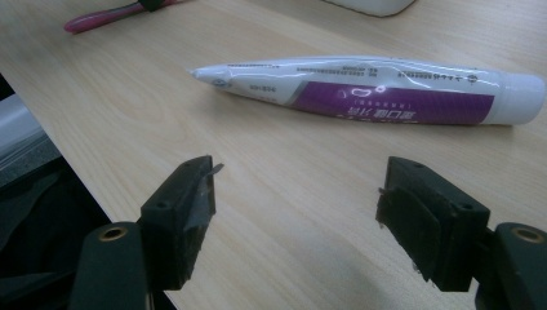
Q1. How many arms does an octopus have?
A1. An octopus has eight arms.

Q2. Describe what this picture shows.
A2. A white and purple tube lies on a light wood-grain table in front of two black gripper fingers, with part of a pink handle and a pale object near the top edge.

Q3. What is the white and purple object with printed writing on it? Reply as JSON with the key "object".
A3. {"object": "tube"}

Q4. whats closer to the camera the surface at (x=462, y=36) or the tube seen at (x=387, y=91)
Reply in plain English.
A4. I'd say the tube seen at (x=387, y=91).

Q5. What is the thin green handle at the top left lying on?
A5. It's pink, not green; a wooden-looking table.

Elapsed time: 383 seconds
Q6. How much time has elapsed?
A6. 383 seconds

